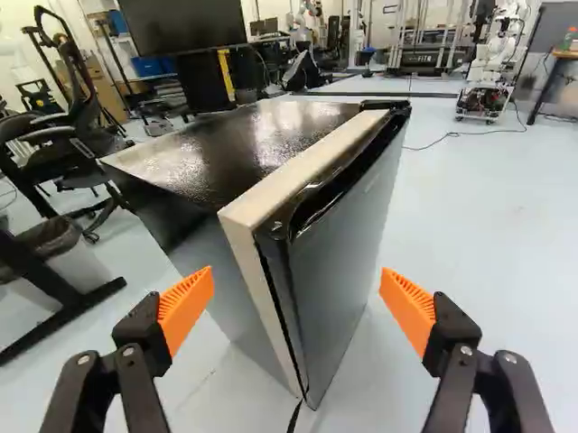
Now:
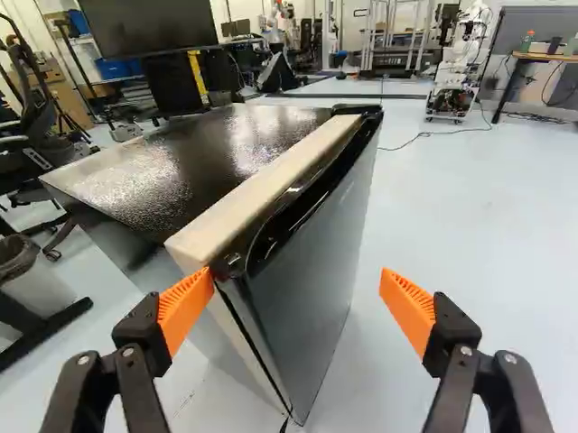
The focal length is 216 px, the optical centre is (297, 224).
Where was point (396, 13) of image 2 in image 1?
[428, 8]
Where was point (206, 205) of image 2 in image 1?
[249, 185]
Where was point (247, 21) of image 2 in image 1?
[275, 19]
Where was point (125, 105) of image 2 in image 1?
[158, 102]
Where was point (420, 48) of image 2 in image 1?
[452, 45]
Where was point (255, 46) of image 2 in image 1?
[282, 44]
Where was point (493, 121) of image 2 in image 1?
[528, 122]
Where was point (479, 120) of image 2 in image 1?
[513, 121]
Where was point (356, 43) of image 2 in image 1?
[384, 40]
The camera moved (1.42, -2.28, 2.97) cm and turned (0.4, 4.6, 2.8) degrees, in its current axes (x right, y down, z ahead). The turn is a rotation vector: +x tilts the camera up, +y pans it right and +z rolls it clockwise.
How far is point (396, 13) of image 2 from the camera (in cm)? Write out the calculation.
Same point in image 1: (428, 8)
Lens distortion: too large to triangulate
Depth ≈ 517.0 cm
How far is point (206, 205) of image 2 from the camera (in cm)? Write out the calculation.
Same point in image 1: (249, 185)
Lens distortion: small
With the camera's turn undone = (249, 185) rotated by (-0.4, -4.6, -2.8) degrees = (229, 189)
Disparity in x = 229 − 206 = 23 px
Pixels from centre = 229 − 297 = -68 px
Depth = (focal length × move right − pixels from centre × move ahead) ÷ disparity = (216 × 1.42 − (-68) × 2.97) ÷ 23 = (306.72 − (-201.96)) ÷ 23 = 508.68 ÷ 23 = 22.1 cm
